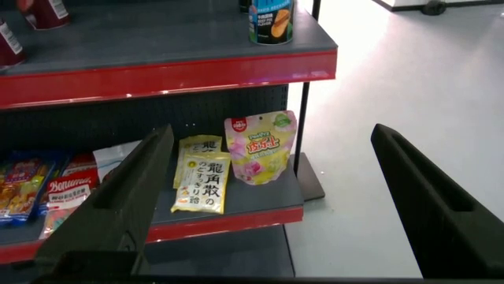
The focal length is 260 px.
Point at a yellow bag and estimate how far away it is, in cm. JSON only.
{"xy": [200, 173], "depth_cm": 71.9}
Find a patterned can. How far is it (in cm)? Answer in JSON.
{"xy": [271, 19], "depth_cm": 34.5}
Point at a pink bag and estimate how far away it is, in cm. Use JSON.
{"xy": [260, 146], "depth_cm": 64.4}
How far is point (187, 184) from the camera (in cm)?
69.4
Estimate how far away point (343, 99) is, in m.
1.803
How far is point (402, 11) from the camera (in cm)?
281.5
